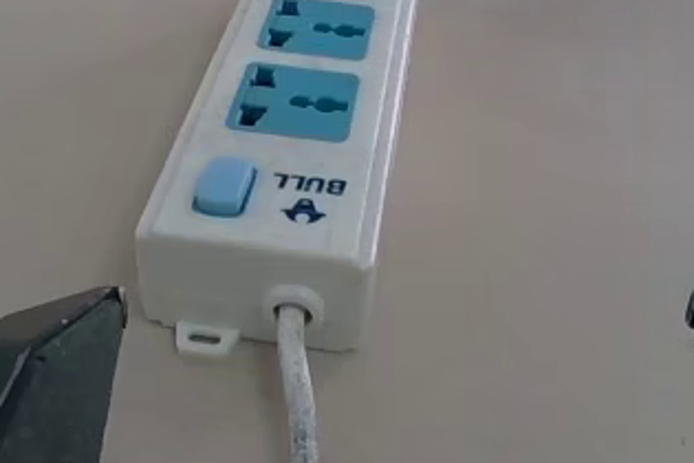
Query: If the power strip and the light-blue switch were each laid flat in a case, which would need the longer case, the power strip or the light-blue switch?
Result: the power strip
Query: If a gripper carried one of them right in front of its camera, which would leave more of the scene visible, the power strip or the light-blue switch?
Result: the light-blue switch
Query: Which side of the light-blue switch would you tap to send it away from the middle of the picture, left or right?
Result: right
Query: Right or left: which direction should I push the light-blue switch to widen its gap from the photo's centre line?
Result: left
